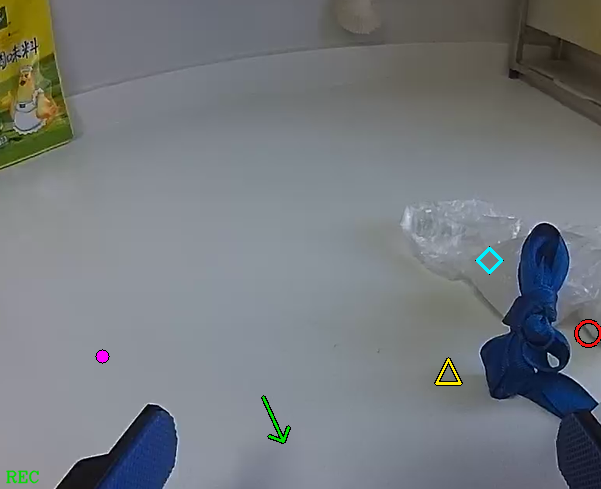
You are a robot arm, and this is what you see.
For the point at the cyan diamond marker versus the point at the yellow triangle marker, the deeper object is the point at the cyan diamond marker.
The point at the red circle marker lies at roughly 189 mm from the camera.
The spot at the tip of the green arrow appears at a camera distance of 164 mm.
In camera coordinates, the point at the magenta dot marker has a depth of 203 mm.
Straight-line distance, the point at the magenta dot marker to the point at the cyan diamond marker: 187 mm.
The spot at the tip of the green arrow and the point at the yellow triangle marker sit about 73 mm from each other.
